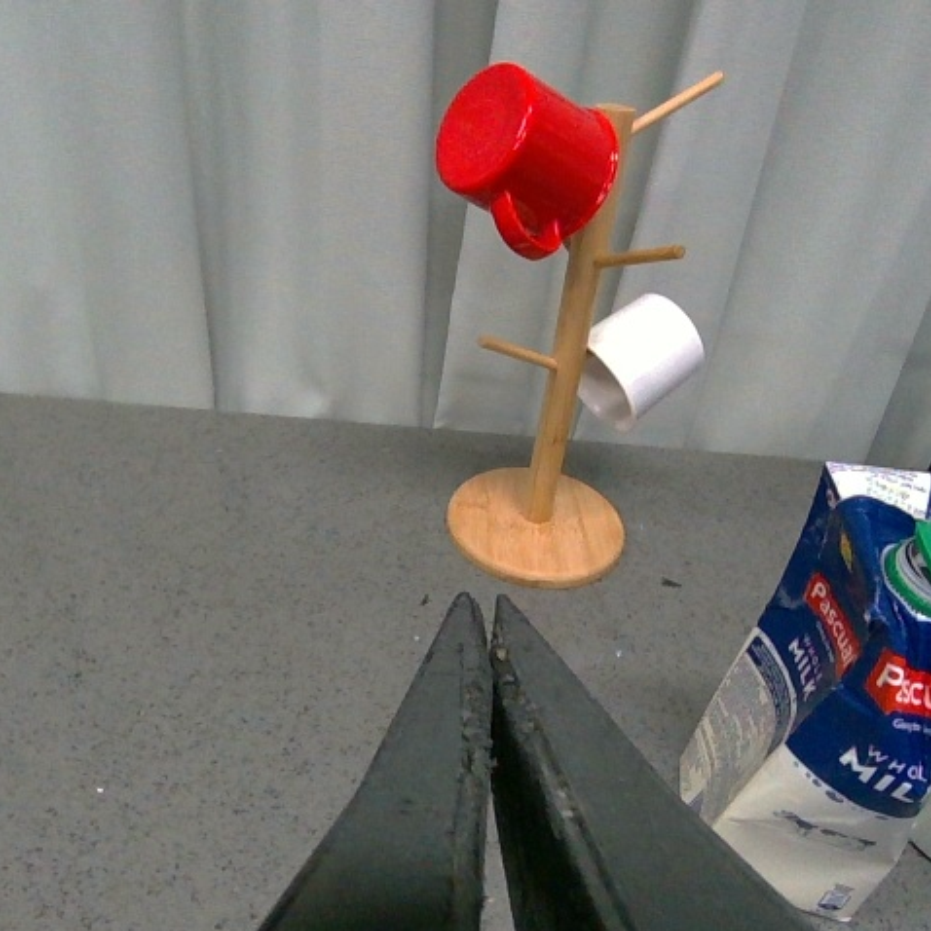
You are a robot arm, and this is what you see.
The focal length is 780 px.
Operator: How wide is the red mug, so I know how far to open the claw?
Robot: 6.6 cm.
Operator: farther from camera: the red mug or the wooden mug tree?
Robot: The wooden mug tree.
Operator: Actual length of the red mug, please.
Robot: 9.4 cm.
Operator: So how far away from us is the small white cup in this picture?
Robot: 49.0 cm.
